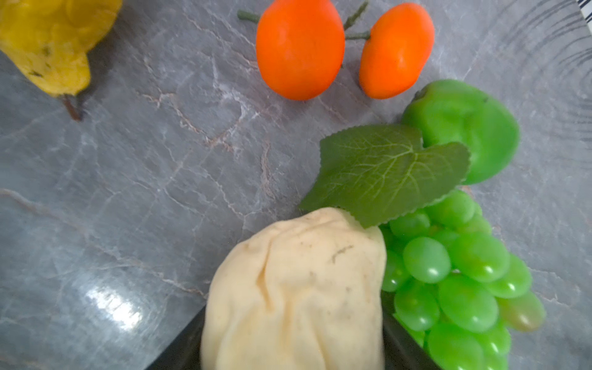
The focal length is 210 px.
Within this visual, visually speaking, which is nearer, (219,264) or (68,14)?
(68,14)

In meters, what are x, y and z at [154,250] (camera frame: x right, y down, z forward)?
(-0.066, 0.028, 0.098)

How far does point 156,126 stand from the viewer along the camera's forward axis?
0.331 ft

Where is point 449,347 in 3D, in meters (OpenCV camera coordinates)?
(0.063, 0.060, 0.083)

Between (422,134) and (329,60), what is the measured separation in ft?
0.22

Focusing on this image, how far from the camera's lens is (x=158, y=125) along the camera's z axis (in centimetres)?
10.1

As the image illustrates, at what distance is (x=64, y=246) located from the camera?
0.289 feet

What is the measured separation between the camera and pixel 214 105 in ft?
0.36

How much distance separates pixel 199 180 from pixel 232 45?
0.07 m

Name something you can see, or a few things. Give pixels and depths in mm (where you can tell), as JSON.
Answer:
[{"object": "grape leaf", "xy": [384, 170], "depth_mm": 100}, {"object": "grapes", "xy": [449, 281], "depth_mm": 85}, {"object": "beige fruit", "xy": [294, 288]}, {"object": "yellow pear", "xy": [48, 42], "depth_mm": 72}, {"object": "oranges", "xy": [299, 48], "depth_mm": 89}]

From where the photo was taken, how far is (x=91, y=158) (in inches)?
3.64

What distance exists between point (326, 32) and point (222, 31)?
60 mm

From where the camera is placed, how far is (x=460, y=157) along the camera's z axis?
3.28 inches

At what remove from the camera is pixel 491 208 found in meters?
0.17

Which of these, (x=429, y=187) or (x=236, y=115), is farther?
(x=236, y=115)

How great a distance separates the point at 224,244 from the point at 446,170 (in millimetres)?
106

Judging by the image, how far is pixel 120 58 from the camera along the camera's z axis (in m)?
0.10
